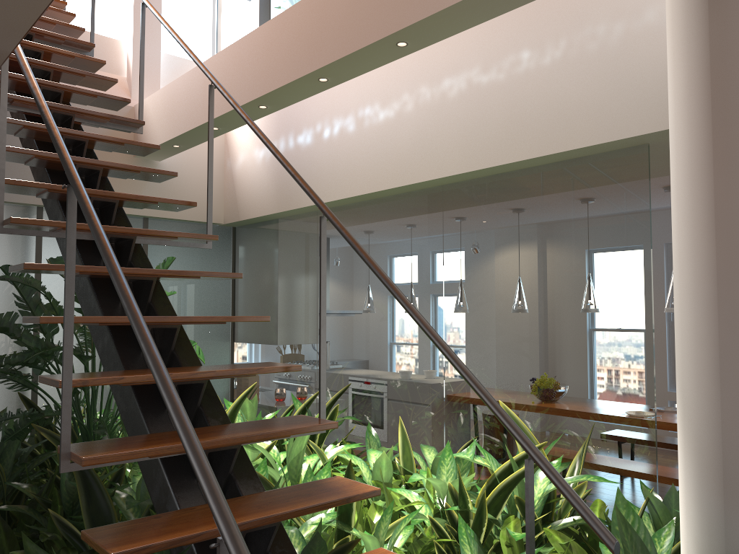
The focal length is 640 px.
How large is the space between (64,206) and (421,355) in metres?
2.07

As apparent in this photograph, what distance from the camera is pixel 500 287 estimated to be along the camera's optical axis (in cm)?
335

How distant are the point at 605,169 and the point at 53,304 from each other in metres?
2.92

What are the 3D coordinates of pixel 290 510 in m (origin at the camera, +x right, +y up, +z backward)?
(-0.20, -0.60, -1.65)

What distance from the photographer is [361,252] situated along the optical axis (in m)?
1.96

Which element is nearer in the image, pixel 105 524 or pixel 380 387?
pixel 105 524

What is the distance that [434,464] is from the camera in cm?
312

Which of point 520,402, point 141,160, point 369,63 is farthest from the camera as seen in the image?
point 141,160

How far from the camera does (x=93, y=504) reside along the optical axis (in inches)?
85.2

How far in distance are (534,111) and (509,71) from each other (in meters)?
0.28

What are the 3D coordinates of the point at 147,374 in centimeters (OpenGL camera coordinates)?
(-63, -28, -183)

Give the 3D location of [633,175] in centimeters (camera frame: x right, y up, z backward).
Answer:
(117, 45, -283)

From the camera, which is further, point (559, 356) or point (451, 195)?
point (451, 195)

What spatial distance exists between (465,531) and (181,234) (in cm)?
152

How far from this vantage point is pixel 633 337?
2803 mm

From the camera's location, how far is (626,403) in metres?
2.81

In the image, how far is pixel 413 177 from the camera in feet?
12.0

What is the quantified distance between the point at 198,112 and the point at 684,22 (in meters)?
3.03

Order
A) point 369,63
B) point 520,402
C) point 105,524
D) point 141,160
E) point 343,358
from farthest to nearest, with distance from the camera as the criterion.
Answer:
point 141,160, point 343,358, point 520,402, point 369,63, point 105,524

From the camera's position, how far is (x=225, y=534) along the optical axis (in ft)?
3.11

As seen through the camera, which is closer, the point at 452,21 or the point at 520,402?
the point at 452,21

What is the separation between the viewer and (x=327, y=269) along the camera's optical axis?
447 centimetres

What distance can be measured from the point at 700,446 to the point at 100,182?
2538 millimetres
